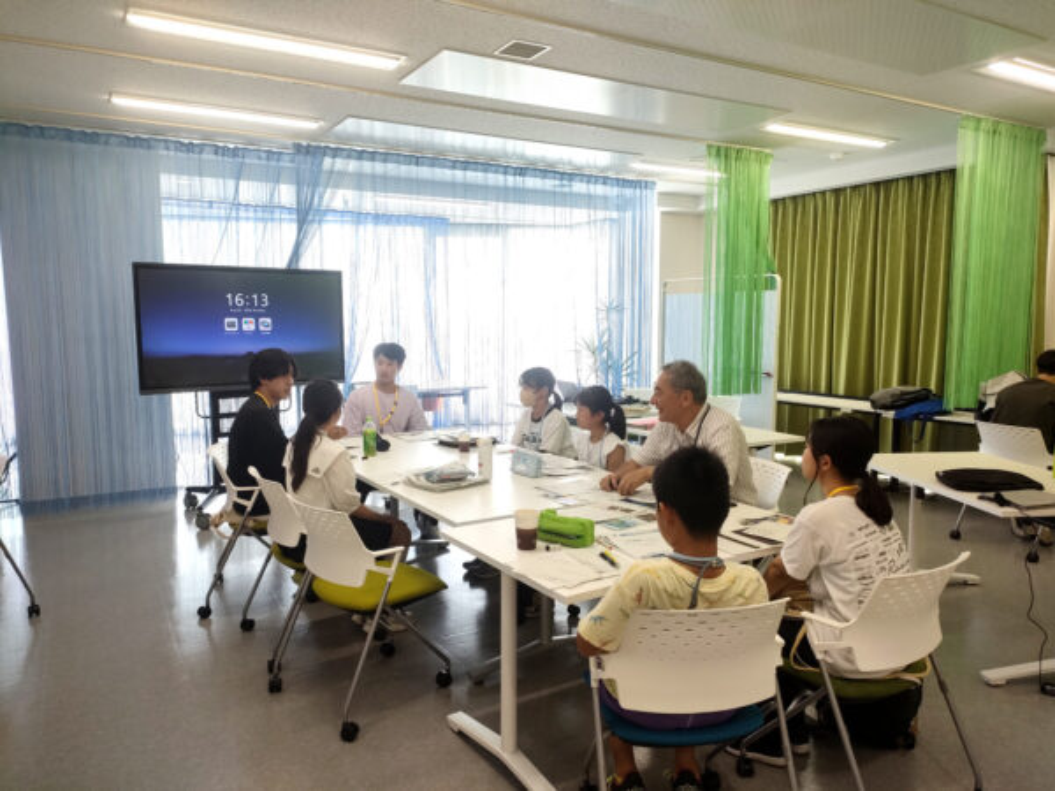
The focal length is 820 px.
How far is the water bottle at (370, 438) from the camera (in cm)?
451.0
